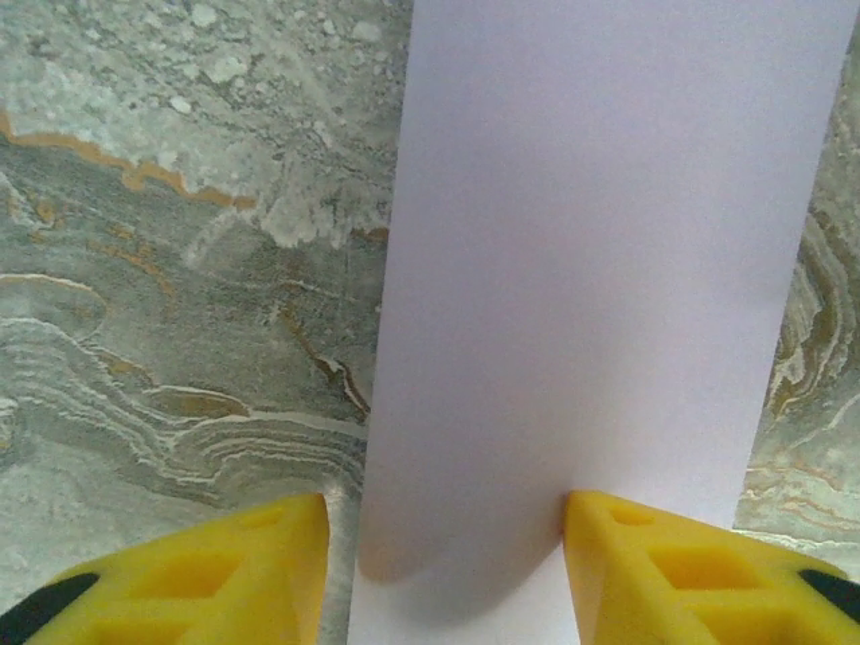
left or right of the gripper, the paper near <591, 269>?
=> The side of the gripper that the paper near <591, 269> is on is the right.
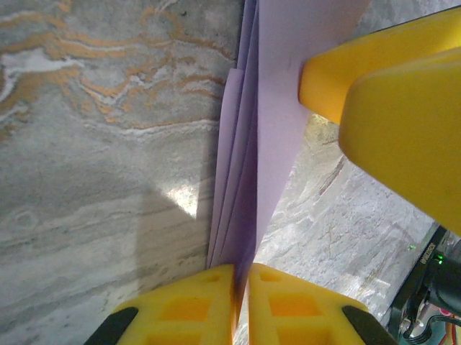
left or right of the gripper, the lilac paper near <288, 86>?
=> The side of the gripper that the lilac paper near <288, 86> is on is the right.
